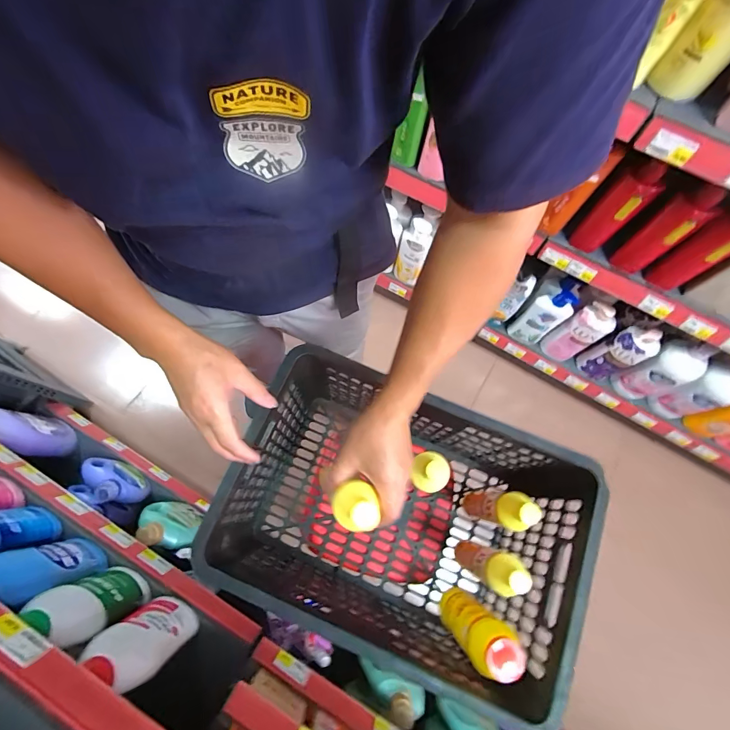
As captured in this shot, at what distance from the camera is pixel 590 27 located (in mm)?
187

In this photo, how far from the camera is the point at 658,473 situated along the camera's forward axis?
1.668 m

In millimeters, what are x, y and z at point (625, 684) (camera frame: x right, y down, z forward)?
(1168, 1441, 1644)

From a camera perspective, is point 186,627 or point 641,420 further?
point 641,420

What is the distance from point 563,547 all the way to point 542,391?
1112 millimetres

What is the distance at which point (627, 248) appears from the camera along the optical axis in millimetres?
813

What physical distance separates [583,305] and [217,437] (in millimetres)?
1002

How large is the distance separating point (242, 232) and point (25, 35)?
175 millimetres

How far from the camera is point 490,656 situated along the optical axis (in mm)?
456

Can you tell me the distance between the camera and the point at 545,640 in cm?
47.9

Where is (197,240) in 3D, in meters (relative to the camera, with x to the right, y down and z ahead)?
(-0.149, -0.109, 0.320)

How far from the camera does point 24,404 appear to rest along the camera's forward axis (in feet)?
3.105

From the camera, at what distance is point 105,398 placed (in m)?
1.218

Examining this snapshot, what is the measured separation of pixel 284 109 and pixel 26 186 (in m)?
0.230

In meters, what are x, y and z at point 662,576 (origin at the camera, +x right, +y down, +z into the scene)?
(1.311, 0.940, 1.641)

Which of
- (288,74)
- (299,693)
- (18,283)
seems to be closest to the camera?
(288,74)

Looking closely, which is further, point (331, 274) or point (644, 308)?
point (644, 308)

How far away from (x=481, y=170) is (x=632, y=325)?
3.397 ft

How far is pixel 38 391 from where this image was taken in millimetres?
994

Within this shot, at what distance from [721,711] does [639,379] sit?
1515mm

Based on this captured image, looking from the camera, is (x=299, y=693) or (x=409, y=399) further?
(x=299, y=693)

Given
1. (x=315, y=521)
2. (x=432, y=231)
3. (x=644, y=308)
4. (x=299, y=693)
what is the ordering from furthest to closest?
(x=432, y=231) → (x=644, y=308) → (x=315, y=521) → (x=299, y=693)

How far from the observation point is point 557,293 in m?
1.035
